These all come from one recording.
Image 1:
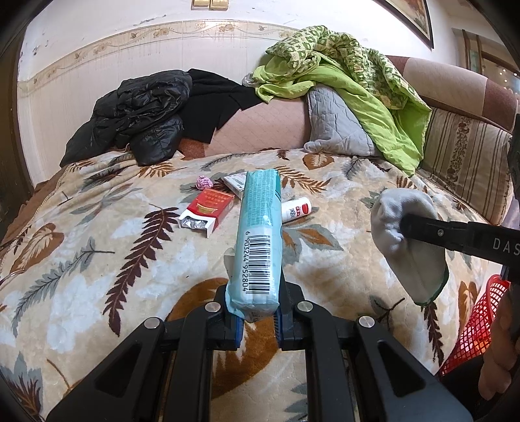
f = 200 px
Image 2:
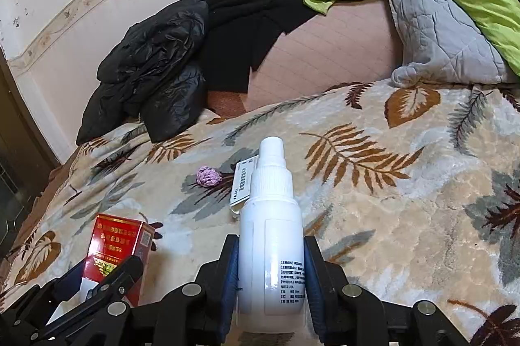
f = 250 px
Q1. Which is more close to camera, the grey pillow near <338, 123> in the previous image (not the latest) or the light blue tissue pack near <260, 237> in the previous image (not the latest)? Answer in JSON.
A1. {"estimate": "light blue tissue pack"}

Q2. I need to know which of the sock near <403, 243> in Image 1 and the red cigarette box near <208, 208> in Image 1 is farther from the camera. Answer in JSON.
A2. {"estimate": "red cigarette box"}

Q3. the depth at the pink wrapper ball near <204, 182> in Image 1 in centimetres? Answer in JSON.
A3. {"estimate_cm": 38.1}

